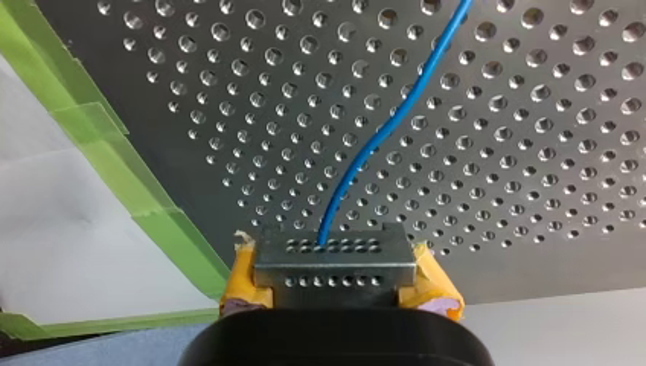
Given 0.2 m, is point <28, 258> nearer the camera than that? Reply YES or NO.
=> NO
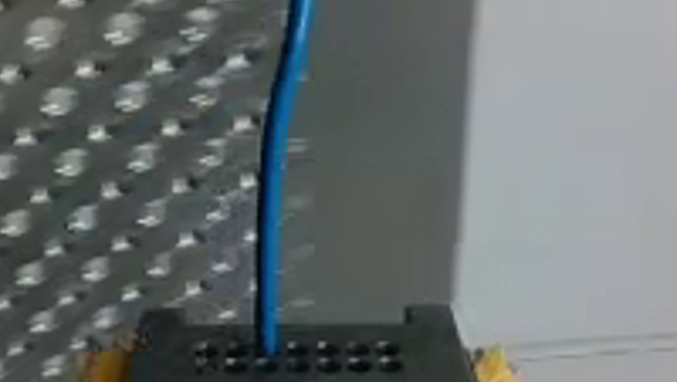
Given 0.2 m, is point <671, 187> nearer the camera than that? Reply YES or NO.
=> NO
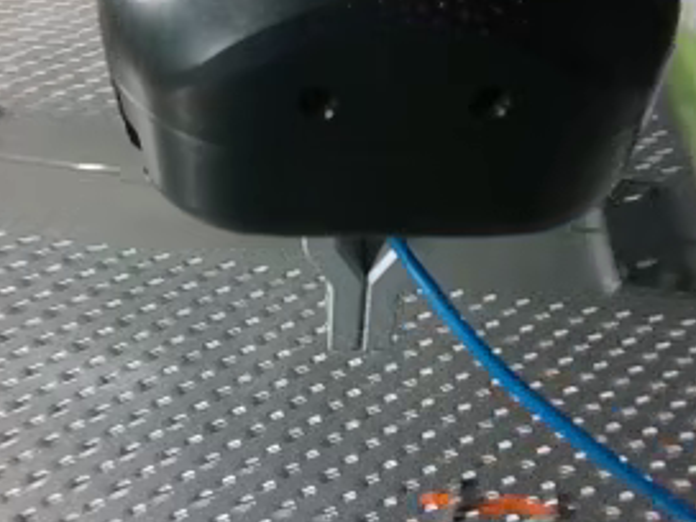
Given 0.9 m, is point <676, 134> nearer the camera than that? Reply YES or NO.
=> YES
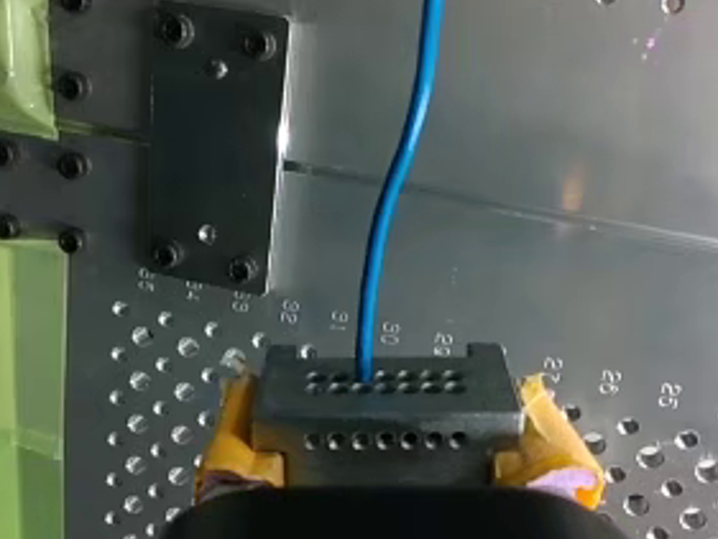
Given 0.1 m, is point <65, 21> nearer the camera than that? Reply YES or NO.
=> NO
